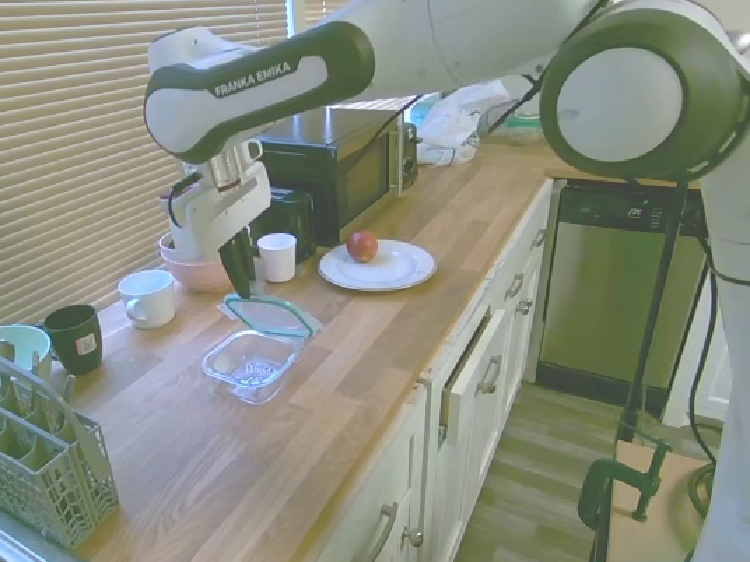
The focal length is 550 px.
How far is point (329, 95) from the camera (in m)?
0.47
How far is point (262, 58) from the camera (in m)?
0.48
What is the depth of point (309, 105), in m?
0.48
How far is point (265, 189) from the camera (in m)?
0.81
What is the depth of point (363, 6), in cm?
45.0
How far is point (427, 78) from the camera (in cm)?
46.4
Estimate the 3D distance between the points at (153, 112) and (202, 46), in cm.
12.5
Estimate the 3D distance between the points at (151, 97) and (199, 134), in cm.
6.2
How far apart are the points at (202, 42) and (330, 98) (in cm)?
23.1
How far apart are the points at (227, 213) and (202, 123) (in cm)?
20.2
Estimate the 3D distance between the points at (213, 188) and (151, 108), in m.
0.16
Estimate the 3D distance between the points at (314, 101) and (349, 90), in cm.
3.3
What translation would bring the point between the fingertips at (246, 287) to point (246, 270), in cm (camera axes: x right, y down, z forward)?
0.2, -2.4, -2.1
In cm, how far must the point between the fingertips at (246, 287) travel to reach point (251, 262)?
3.9
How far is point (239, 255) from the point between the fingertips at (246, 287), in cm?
5.9
